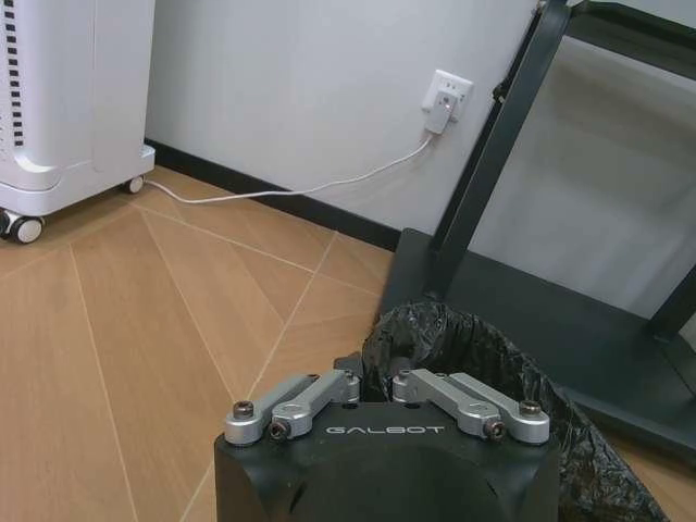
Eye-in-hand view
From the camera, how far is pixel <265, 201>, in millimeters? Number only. 1115
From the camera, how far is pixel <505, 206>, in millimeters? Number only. 1021
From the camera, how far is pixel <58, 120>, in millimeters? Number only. 639
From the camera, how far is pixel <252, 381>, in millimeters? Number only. 612
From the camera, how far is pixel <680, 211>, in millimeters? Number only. 956
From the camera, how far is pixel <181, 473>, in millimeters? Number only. 468
